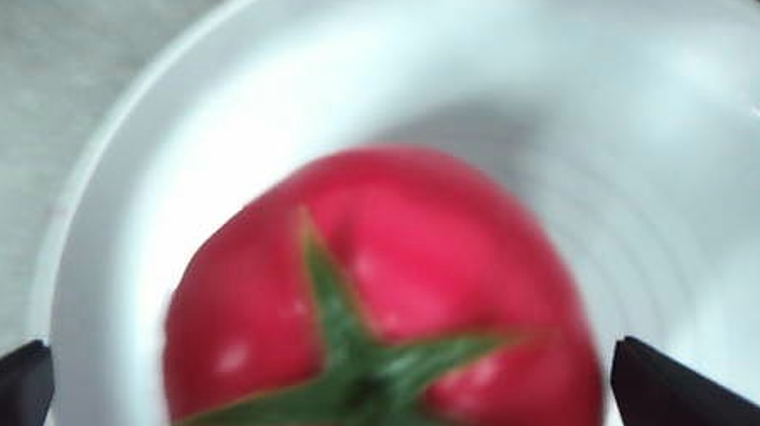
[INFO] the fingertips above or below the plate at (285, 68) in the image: Below.
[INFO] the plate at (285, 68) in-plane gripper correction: Left by 1.1 centimetres / up by 3.6 centimetres.
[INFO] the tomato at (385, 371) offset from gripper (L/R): Right by 0.6 centimetres.
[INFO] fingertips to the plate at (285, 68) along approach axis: 5.8 centimetres.
